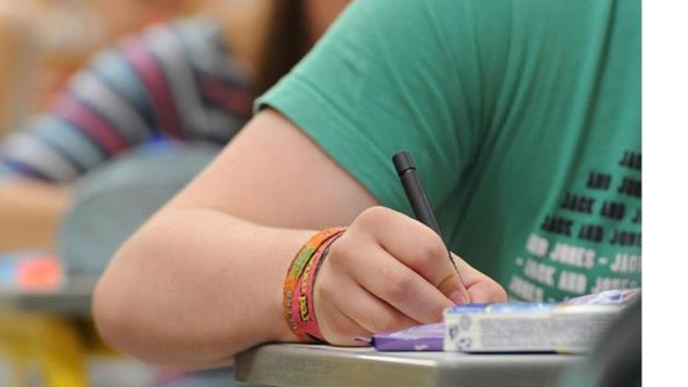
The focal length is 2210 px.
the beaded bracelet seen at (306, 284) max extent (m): 0.06
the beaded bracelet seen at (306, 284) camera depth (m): 1.23
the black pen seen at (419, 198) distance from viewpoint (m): 1.26
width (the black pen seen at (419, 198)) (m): 0.01
